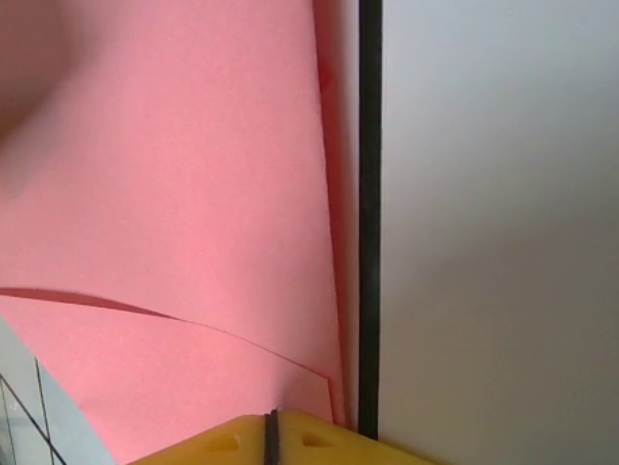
- the surface at (x=41, y=370) or the surface at (x=176, y=404) in front: the surface at (x=176, y=404)
- sensor-to-surface at (x=324, y=213) distance: 76 millimeters
- estimated depth of the surface at (x=518, y=80): 58 millimeters
- lens-to-surface at (x=477, y=166) distance: 63 millimeters
- viewer distance to the surface at (x=57, y=72): 108 millimeters
- the surface at (x=44, y=369) z distance from camera: 231 millimeters
